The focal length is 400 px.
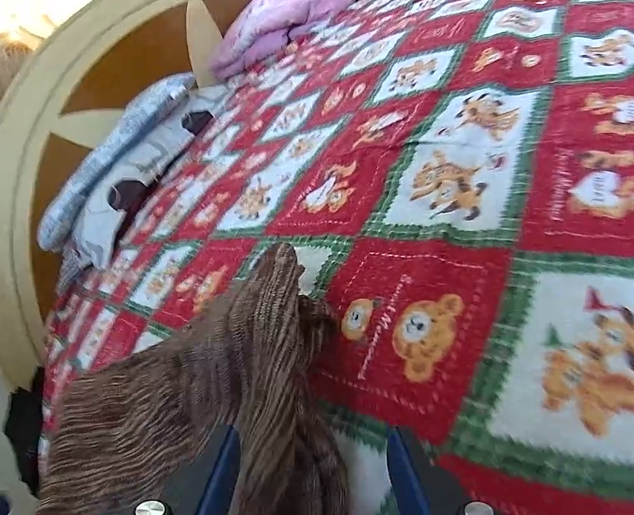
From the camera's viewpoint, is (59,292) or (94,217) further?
(59,292)

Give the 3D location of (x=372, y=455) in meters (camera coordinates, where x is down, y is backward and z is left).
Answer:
(0.076, -0.138, -0.022)

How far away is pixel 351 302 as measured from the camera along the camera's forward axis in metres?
0.199

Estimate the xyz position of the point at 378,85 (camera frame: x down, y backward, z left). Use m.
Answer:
(-0.180, -0.378, -0.063)

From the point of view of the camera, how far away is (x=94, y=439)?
186 mm

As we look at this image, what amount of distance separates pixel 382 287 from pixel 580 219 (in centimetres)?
10.5

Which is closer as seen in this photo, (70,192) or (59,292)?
(70,192)

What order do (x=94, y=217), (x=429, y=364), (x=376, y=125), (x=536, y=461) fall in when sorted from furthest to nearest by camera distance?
(x=94, y=217)
(x=376, y=125)
(x=429, y=364)
(x=536, y=461)

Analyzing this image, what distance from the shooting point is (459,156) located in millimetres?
228

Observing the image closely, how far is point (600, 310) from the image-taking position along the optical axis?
0.122m

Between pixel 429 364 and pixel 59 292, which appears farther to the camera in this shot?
pixel 59 292

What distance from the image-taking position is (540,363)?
0.126 meters

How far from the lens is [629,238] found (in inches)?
5.12

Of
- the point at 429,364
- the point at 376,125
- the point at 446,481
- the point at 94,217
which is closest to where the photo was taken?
the point at 446,481

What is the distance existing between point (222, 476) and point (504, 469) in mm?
93

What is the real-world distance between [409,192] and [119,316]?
338 mm

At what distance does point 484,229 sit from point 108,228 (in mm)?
640

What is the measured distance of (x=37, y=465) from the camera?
0.614m

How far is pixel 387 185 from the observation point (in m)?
0.248

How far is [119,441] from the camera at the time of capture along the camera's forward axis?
0.178m

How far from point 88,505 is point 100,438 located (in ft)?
0.140

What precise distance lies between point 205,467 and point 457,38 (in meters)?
0.428

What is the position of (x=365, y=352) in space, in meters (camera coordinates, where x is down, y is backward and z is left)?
(0.043, -0.175, -0.022)
